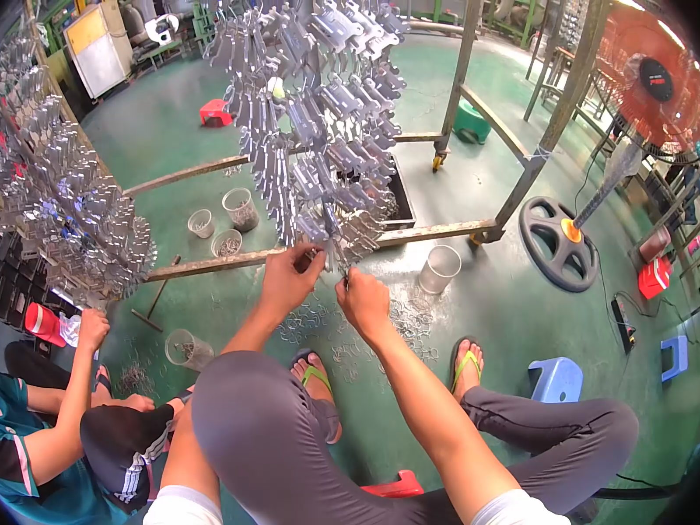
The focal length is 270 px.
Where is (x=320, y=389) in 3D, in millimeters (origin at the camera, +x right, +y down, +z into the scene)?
(-72, 315, 614)

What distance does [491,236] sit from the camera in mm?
818

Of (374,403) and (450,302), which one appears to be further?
(450,302)

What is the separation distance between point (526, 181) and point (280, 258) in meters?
0.660

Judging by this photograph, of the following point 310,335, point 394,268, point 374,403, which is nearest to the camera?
point 374,403

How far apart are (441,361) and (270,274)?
57.5 cm

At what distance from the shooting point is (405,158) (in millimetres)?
1116

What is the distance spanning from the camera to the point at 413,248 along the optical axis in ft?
3.063

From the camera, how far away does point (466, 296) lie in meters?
0.817

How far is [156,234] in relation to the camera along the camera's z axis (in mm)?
939

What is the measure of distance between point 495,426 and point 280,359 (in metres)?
0.578

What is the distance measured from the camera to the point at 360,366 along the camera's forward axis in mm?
713

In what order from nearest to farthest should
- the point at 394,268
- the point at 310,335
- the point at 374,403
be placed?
the point at 374,403
the point at 310,335
the point at 394,268

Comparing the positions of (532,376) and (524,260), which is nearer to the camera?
(532,376)

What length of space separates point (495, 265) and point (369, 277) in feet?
2.109

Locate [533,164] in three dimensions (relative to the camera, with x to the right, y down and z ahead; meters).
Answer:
(0.479, -0.251, 0.543)

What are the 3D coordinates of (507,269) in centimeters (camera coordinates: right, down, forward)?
(57.6, 2.6, 86.6)

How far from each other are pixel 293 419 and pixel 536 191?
1.363 metres

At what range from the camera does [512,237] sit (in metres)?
0.949

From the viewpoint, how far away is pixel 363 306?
454 millimetres

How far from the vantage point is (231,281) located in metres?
0.840

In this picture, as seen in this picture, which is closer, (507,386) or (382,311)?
(382,311)

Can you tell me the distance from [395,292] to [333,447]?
0.497m
